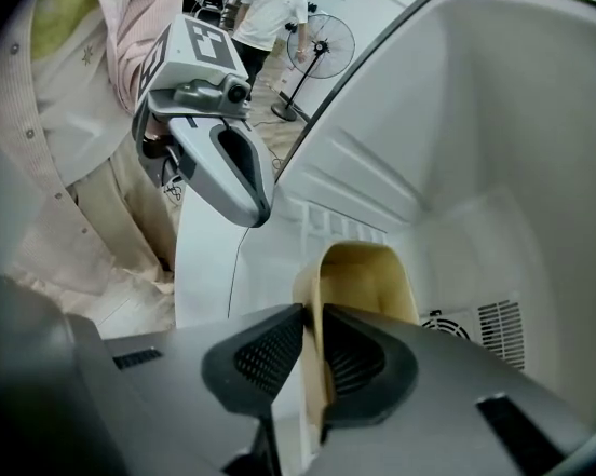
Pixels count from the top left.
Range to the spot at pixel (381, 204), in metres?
Looks like 0.172 metres.
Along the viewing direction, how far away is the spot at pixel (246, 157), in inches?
About 5.5 inches from the camera.
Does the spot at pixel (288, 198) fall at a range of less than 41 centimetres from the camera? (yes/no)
yes
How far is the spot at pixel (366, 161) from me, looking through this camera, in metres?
0.121 metres.
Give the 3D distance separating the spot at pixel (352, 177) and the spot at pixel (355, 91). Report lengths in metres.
It comes to 0.076 metres.
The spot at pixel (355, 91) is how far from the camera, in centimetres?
Maybe 7.4 centimetres.
